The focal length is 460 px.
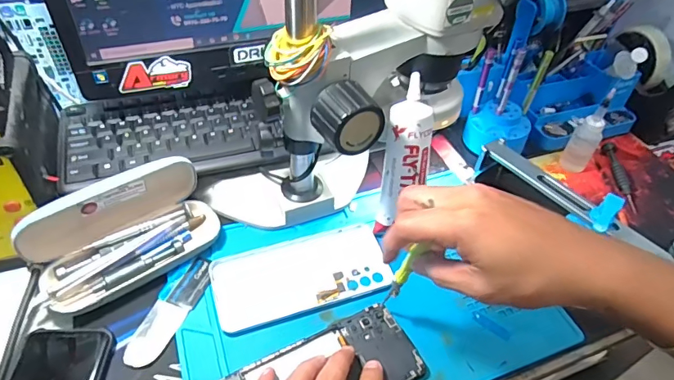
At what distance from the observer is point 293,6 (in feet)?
1.132

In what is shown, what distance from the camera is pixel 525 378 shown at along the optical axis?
39.2cm

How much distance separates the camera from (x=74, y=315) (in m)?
0.401

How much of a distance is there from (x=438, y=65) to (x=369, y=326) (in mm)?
248

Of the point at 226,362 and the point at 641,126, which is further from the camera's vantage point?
the point at 641,126

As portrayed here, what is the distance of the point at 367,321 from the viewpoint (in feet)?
1.323

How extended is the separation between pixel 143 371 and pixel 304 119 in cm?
24.7

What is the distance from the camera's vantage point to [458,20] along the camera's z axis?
37.9cm

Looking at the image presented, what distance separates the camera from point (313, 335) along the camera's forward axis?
1.279 ft

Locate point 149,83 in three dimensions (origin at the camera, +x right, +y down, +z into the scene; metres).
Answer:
(-0.192, -0.109, 0.468)

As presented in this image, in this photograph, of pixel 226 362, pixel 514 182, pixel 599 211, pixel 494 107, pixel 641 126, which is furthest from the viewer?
pixel 641 126

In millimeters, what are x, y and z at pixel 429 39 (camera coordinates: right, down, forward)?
(80, -130, 397)

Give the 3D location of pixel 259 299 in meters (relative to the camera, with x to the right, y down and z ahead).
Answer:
(-0.071, 0.100, 0.419)

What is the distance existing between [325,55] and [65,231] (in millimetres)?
277

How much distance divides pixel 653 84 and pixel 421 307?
0.468 meters

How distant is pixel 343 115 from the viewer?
0.351 m

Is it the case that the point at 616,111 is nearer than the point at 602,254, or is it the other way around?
the point at 602,254

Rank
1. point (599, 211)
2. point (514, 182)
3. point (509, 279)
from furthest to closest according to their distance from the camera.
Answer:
point (514, 182), point (599, 211), point (509, 279)

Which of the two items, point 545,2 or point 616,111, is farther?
point 616,111

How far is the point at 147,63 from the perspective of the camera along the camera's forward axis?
1.498 ft

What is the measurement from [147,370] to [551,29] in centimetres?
57.7

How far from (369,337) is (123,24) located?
36.6cm

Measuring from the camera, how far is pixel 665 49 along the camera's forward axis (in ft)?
1.937
